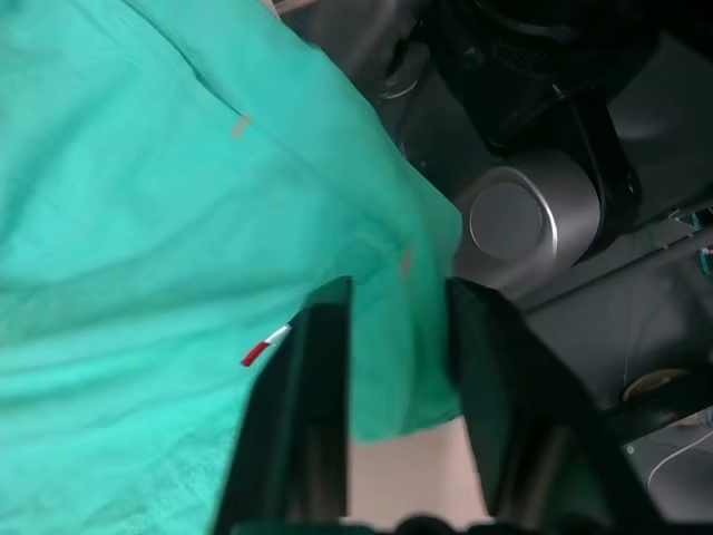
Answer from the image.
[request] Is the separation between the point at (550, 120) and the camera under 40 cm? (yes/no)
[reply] Yes
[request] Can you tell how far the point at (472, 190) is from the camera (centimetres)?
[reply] 30.8 cm
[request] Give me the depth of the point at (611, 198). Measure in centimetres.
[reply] 28.6 cm
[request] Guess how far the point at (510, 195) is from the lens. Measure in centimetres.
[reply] 28.8 cm
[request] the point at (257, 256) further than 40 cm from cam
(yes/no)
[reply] No
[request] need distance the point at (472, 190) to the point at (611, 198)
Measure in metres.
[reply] 0.089 m
